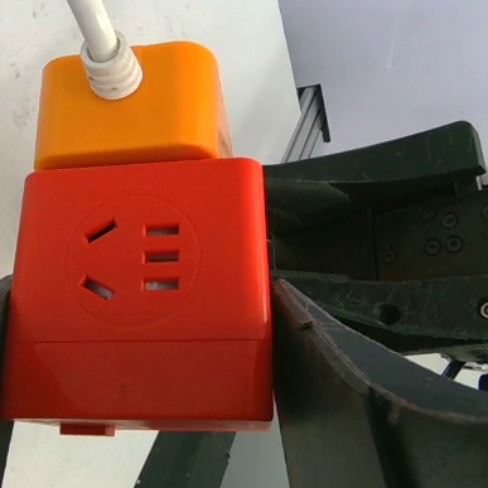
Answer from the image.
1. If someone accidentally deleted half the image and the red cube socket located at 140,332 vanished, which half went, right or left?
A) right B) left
B) left
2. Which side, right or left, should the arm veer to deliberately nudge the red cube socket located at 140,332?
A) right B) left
B) left
